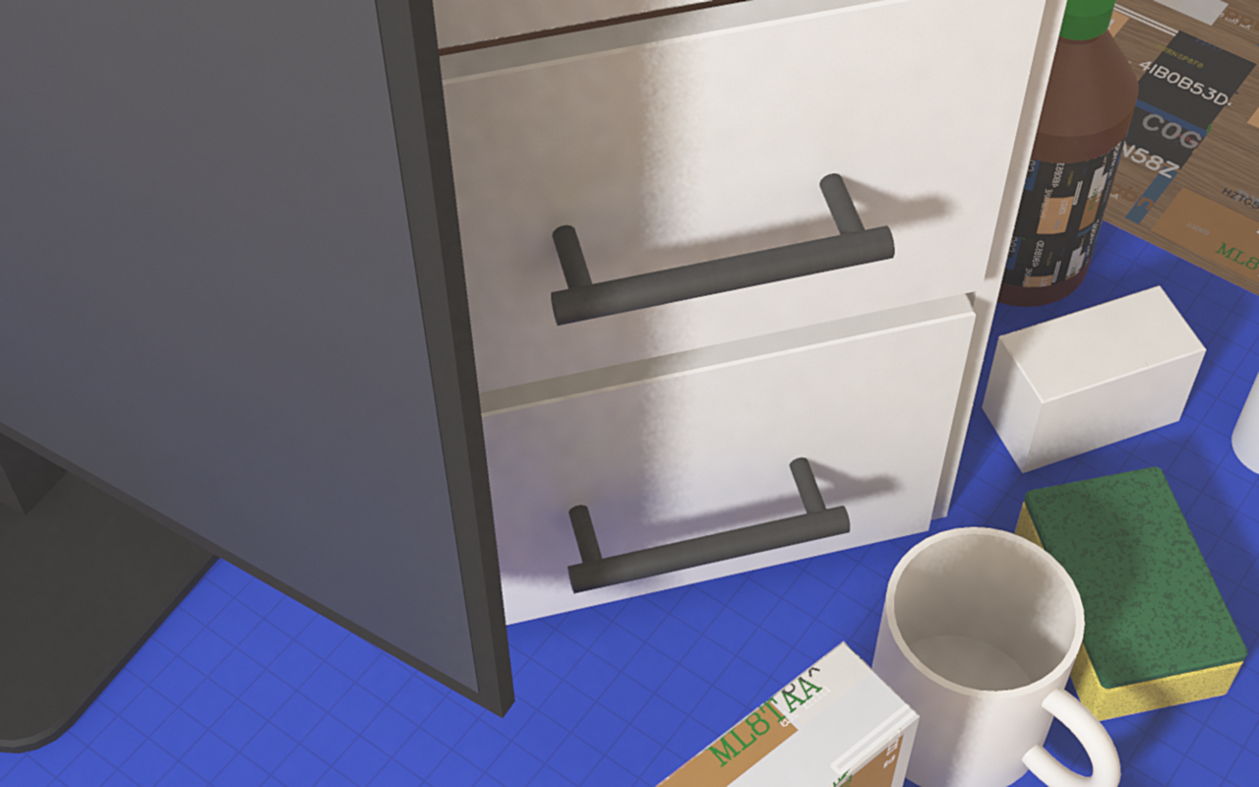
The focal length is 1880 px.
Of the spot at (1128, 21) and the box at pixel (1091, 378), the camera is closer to the box at pixel (1091, 378).
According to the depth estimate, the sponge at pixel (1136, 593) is 77.3 centimetres from the camera.
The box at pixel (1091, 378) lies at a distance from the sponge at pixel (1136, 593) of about 9.9 centimetres.
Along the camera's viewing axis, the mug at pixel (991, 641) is 79.2 centimetres out.
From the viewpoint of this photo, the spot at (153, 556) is 81.6 centimetres away.
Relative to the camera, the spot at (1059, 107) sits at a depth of 81.3 centimetres.
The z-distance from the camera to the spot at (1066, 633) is 72.7 centimetres.
